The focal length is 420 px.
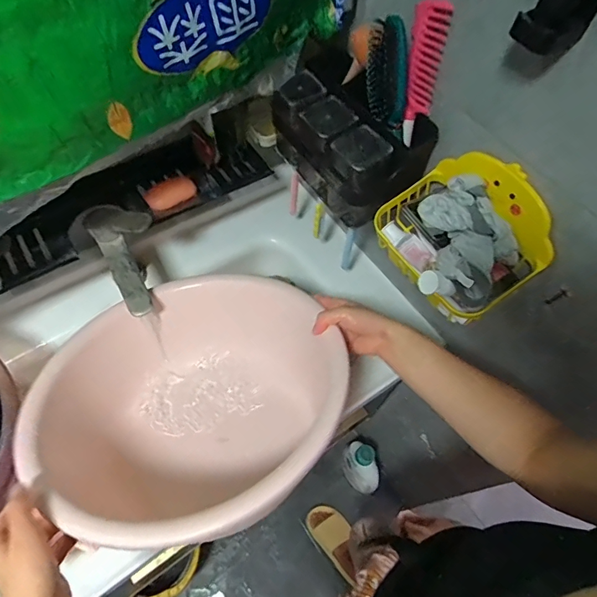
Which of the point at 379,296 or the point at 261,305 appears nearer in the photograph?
the point at 261,305

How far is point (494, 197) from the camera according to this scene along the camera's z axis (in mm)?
517

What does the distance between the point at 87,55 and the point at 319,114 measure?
0.28 metres

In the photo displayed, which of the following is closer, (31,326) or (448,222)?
(448,222)

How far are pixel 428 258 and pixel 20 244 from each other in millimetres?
594

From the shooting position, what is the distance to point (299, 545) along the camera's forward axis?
1.26m

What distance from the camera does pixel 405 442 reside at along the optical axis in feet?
3.97

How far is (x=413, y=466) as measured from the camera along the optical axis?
121.8cm

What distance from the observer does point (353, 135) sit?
21.03 inches

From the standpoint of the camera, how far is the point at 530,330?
1.894 ft

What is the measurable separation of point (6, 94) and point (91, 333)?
1.065ft

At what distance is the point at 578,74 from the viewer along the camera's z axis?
15.12 inches

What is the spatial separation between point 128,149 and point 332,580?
126.9cm

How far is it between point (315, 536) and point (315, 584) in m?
0.13

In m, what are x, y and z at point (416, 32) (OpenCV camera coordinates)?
(0.138, -0.312, 0.496)

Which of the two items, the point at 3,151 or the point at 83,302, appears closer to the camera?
the point at 3,151

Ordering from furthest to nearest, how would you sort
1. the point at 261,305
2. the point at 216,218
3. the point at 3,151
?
the point at 216,218, the point at 261,305, the point at 3,151

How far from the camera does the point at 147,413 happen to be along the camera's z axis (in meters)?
0.64

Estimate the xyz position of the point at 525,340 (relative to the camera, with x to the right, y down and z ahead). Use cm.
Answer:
(31.9, 5.9, 59.4)

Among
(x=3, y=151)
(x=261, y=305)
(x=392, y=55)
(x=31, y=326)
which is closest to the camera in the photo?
(x=3, y=151)

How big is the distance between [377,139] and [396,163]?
4.0 cm

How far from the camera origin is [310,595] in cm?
121.3

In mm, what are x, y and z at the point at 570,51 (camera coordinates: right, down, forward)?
(240, -218, 373)
